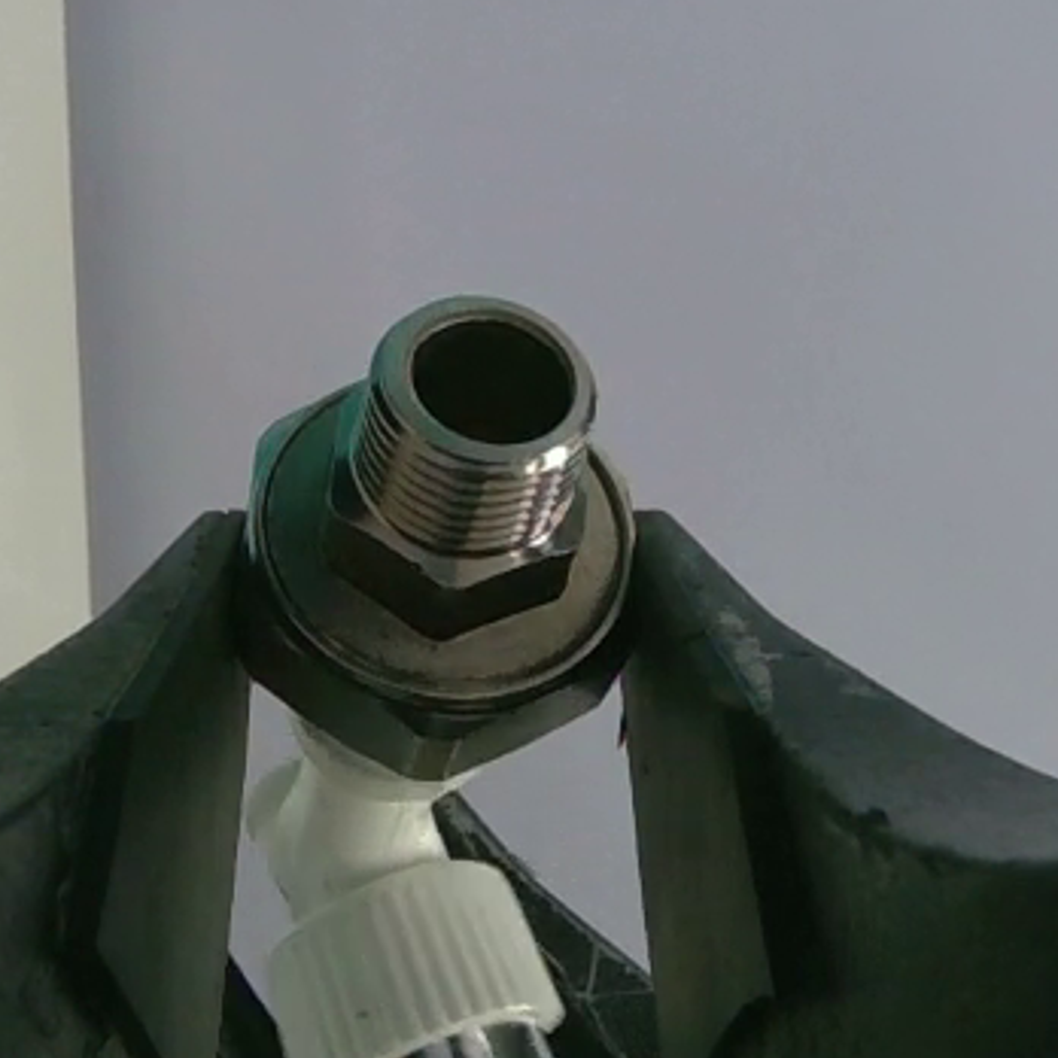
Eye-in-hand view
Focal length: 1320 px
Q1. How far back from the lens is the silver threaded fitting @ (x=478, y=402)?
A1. 12.5 cm.

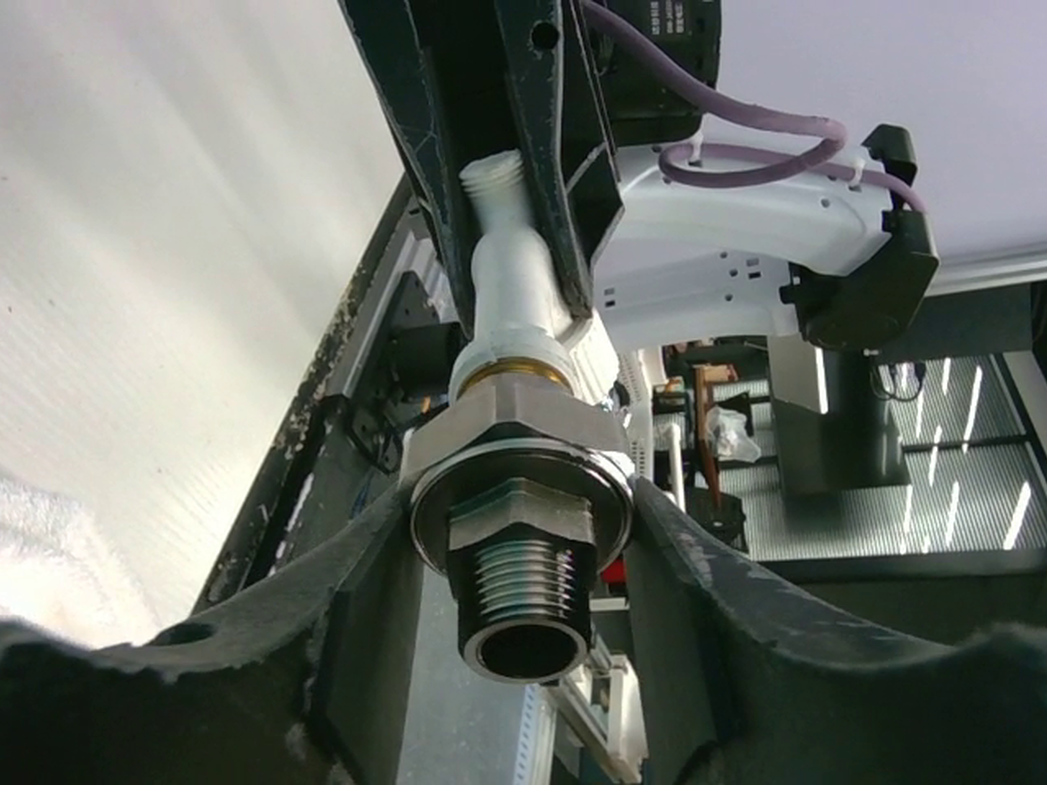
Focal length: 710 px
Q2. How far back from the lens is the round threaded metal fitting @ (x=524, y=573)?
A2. 11.1 cm.

